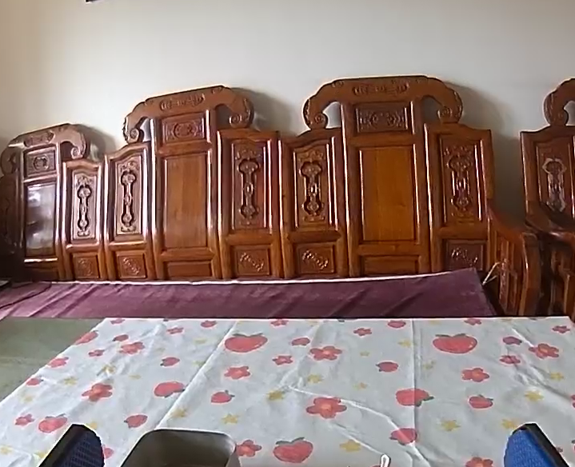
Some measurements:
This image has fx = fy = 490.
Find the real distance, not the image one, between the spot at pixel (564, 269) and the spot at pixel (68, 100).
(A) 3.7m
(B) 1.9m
(B)

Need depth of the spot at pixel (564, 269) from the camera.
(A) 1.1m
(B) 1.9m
(A)

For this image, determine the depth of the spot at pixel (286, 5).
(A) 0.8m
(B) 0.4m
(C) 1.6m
(C)

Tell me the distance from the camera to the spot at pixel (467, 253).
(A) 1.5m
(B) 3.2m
(A)

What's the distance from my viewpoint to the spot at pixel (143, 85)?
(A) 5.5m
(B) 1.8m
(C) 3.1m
(B)

